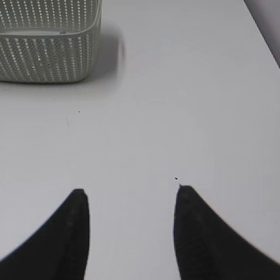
[INFO] the basket at (21, 35) approach-axis distance ahead of gripper: 323 millimeters
[INFO] L/R of the basket at (21, 35) w.r.t. gripper: Left
[INFO] wrist image vertical delta from the tool axis to the basket at (21, 35): 26 millimeters up
